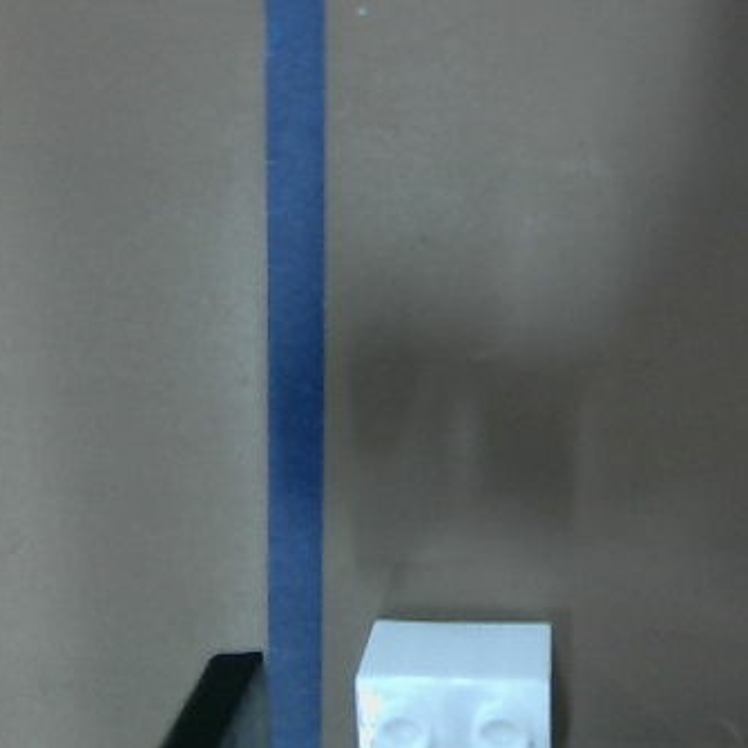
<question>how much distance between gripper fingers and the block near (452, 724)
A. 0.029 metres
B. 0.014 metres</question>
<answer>A.</answer>
